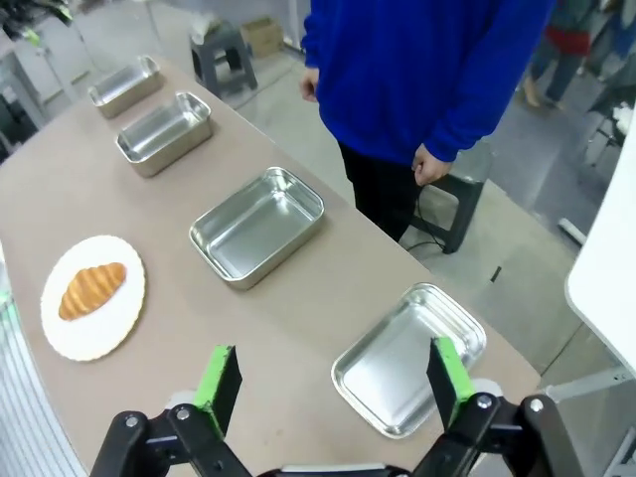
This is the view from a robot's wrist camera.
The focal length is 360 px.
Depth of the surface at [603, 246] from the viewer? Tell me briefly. Maybe 502 mm.
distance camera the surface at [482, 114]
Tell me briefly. Close to 564 mm.
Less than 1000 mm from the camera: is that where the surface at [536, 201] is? Nope.
